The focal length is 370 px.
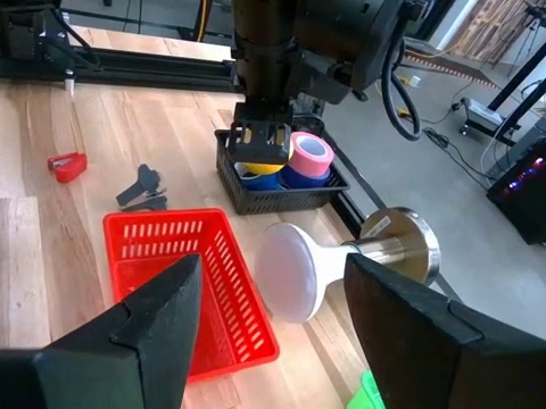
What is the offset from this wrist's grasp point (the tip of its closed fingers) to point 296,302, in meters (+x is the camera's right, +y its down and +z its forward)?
(0.018, 0.069, 0.223)

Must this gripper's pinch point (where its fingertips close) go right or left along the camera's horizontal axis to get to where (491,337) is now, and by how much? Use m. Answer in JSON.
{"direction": "right", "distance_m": 0.034}

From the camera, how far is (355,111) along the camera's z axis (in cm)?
303.8

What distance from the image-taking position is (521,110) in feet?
10.005

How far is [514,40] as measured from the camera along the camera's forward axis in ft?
14.361

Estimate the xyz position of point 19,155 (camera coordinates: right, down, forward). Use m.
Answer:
(-0.280, -0.055, 0.383)

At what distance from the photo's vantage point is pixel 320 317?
391mm

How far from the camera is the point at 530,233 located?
2.462 meters

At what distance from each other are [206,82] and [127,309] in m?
0.611

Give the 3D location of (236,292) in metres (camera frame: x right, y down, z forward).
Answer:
(-0.034, 0.079, 0.330)

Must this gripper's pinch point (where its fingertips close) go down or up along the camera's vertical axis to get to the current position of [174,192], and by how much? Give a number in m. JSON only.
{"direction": "up", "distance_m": 0.033}

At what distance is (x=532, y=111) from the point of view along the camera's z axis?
310.5 centimetres

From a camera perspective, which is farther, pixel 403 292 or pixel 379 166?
pixel 379 166

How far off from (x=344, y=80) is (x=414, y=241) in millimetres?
209

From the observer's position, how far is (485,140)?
3407 millimetres

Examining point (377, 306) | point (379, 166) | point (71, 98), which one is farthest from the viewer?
point (379, 166)

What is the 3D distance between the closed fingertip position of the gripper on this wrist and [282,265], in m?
0.234

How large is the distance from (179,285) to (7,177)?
37.7 centimetres

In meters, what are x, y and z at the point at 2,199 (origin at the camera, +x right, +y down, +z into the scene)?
(-0.265, -0.005, 0.339)

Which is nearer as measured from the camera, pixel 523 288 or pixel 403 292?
pixel 403 292

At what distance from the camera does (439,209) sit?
242.3cm

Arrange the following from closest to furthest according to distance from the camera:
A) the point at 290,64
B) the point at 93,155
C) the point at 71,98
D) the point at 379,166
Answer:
the point at 290,64 < the point at 93,155 < the point at 71,98 < the point at 379,166

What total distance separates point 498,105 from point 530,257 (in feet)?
5.335

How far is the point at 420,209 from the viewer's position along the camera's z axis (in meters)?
2.338

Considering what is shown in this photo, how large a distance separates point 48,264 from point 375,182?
221.7 cm

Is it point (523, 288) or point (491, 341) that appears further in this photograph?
point (523, 288)

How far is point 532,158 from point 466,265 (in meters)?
0.919
